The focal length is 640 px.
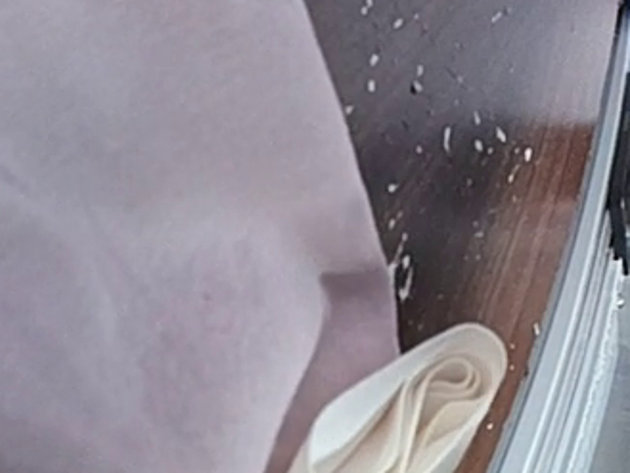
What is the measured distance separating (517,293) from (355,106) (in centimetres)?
12.2

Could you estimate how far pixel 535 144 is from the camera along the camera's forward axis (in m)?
0.24

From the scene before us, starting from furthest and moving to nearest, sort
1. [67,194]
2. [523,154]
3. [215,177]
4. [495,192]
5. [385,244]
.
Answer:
[523,154]
[495,192]
[385,244]
[215,177]
[67,194]

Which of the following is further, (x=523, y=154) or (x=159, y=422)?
(x=523, y=154)

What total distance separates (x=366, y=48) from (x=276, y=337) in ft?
0.22

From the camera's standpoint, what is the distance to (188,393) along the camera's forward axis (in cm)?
8.7

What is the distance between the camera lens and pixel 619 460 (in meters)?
0.52

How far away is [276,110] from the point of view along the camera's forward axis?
9.9cm

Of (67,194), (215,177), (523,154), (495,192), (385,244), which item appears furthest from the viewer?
(523,154)

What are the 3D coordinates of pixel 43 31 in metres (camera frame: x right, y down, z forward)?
(-0.031, -0.024, 0.067)

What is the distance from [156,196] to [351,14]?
67 mm

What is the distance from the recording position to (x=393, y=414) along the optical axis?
12.4 cm

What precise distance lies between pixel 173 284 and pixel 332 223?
0.04 metres

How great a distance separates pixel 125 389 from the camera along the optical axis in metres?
0.08

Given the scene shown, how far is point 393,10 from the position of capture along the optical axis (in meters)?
0.14

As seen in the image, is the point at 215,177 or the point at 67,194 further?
the point at 215,177

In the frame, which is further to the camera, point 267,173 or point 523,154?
point 523,154

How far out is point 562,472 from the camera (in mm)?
301

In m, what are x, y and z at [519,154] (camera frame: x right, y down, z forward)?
(0.074, -0.030, 0.223)

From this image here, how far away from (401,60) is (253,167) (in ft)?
0.21

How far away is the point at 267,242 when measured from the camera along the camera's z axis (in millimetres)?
101

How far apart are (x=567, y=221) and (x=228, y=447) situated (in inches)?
9.52

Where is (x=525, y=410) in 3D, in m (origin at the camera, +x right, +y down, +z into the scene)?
(0.094, 0.075, 0.267)
